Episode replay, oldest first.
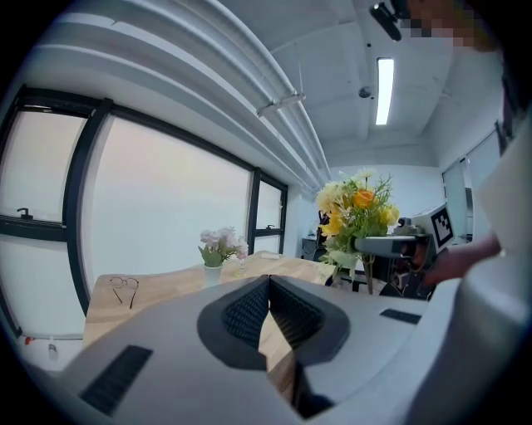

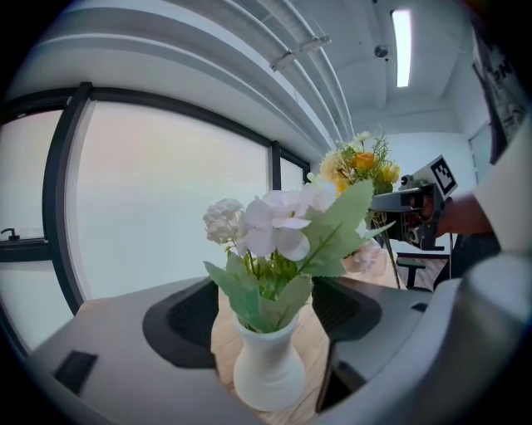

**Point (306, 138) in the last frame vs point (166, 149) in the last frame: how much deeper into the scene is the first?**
Around 0.67 meters

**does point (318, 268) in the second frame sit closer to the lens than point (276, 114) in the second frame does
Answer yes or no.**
Yes

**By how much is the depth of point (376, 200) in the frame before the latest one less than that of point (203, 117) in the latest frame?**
0.54 meters

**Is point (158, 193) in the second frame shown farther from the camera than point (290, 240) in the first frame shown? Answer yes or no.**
No

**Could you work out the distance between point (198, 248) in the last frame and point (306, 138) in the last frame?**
Around 1.50 meters

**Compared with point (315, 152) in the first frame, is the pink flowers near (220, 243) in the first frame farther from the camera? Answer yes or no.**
No

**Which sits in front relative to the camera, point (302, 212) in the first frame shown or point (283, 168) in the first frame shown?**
Point (283, 168) in the first frame shown

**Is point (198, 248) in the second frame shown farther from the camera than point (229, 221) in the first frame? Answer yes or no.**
No

